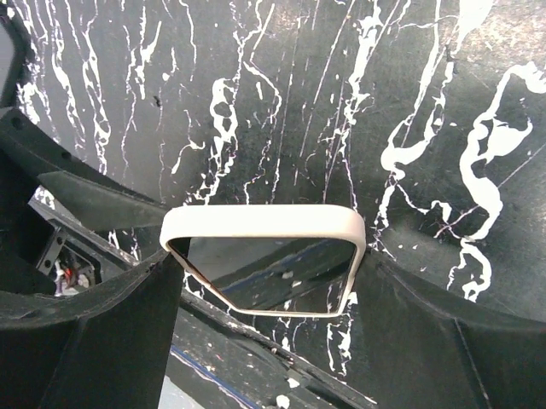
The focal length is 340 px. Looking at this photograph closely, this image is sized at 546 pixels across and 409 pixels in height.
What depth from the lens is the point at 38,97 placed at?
37.9 cm

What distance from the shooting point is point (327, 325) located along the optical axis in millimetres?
248

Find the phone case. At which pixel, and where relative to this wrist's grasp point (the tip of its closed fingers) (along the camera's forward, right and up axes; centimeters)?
[255, 222], offset (-2.6, -0.5, 1.4)

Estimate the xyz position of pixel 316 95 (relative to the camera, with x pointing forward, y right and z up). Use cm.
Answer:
(20.1, 2.6, 6.8)

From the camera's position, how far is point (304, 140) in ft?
0.70

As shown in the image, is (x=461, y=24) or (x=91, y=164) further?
(x=91, y=164)

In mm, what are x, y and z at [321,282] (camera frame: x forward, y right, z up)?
(158, 22, -35)

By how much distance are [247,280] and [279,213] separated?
48 millimetres

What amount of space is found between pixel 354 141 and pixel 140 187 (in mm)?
218

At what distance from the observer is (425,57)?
0.17 meters

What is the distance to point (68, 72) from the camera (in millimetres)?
333

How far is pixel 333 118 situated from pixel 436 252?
3.87 inches

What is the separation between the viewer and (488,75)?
0.504 feet

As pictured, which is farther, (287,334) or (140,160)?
(140,160)

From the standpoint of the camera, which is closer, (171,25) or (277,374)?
(171,25)

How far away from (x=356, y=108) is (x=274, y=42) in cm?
6.7

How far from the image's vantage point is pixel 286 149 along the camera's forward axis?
224 mm

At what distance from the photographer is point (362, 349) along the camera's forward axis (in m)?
0.24
